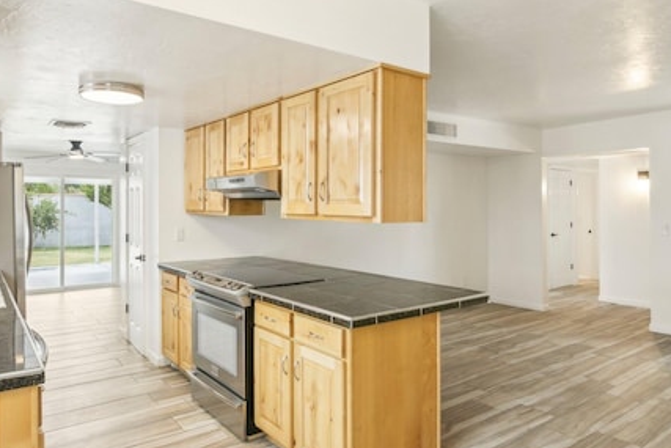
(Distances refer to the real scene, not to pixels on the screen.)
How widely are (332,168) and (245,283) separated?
95 centimetres

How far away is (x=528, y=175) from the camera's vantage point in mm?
6687

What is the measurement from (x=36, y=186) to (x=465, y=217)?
278 inches

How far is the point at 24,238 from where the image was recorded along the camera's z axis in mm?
3790

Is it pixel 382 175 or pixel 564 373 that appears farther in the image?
pixel 564 373

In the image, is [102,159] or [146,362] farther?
[102,159]

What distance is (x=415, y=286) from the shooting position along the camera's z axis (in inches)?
116

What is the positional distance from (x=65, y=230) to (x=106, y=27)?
695cm

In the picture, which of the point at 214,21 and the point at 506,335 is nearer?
the point at 214,21

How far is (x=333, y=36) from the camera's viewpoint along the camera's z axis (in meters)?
1.99

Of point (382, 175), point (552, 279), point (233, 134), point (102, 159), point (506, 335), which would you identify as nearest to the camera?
point (382, 175)

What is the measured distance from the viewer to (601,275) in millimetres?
7503

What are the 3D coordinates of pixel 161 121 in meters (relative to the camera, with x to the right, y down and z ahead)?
(-1.54, -0.90, 3.83)

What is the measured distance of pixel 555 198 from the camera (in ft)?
26.7

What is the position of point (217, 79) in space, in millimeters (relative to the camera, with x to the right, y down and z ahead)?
(-672, -819, 2496)

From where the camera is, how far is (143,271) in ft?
13.9

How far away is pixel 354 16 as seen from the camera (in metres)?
2.05

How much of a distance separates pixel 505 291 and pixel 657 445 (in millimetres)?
4036

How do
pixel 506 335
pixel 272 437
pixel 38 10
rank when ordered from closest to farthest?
pixel 38 10
pixel 272 437
pixel 506 335

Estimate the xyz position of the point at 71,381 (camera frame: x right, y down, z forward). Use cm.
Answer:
(-219, 129, 363)

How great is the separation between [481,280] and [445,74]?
167 inches

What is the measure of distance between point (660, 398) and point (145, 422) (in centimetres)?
375

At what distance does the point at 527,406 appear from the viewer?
354cm
